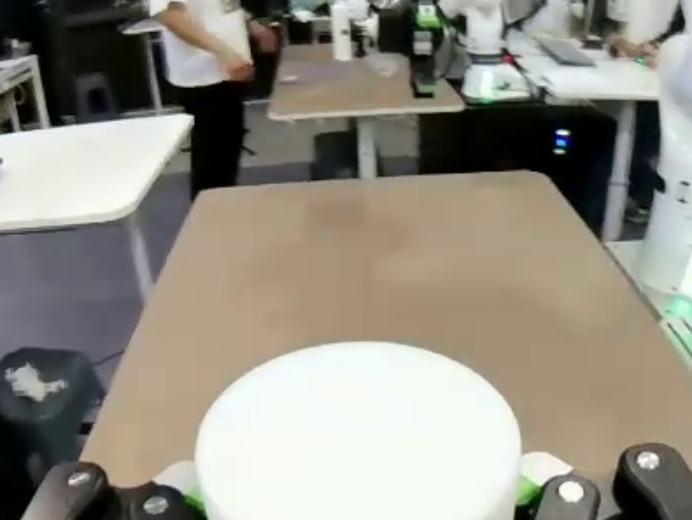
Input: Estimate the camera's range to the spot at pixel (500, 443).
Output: ~3.8 in
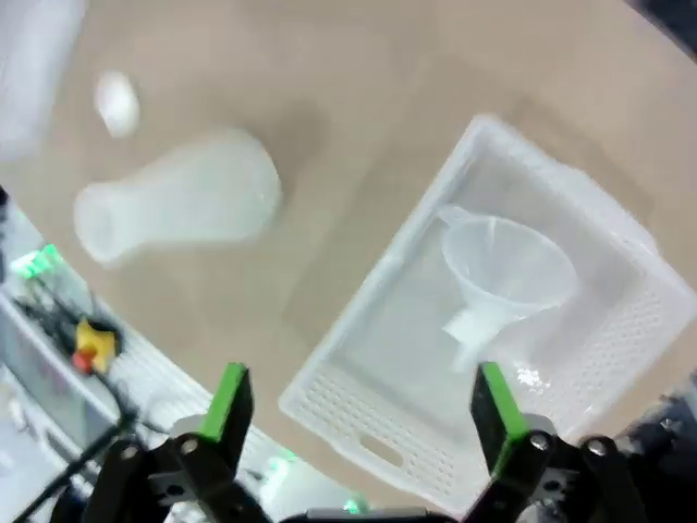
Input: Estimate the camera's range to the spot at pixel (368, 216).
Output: ~13.2 in
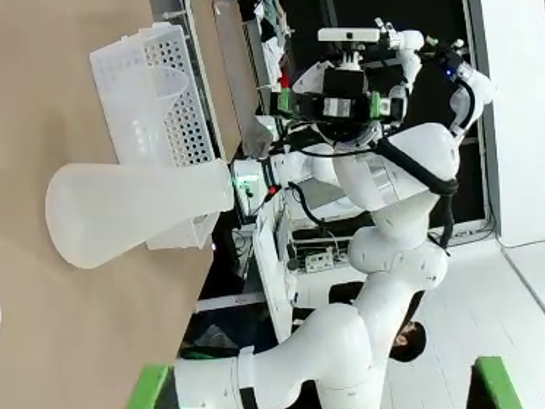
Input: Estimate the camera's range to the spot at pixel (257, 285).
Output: ~94.1 in
